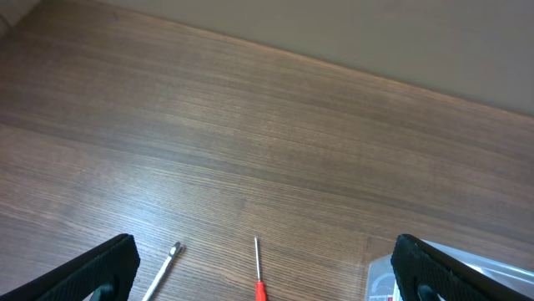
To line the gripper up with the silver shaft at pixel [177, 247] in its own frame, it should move 10.7 centimetres left and 17.1 centimetres down.
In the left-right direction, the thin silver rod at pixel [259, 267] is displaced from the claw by 1.0 centimetres left.
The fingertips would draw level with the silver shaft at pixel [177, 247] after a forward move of 16.6 centimetres.
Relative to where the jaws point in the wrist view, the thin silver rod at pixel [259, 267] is 19.1 centimetres down.
